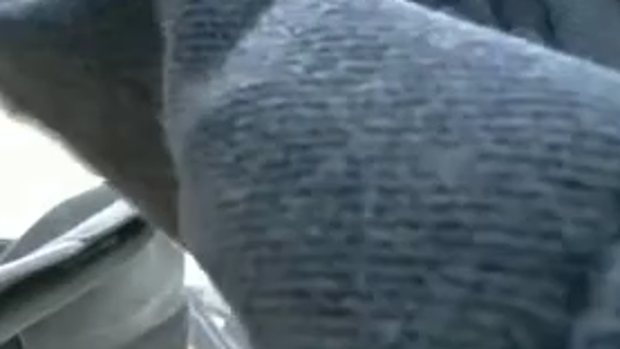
the point at (92, 191) or the point at (21, 260) in front = point at (21, 260)
the point at (57, 271) depth value (m) = 0.33
the point at (21, 260) → the point at (130, 312) length (m) = 0.10
the point at (97, 200) depth (m) = 0.37
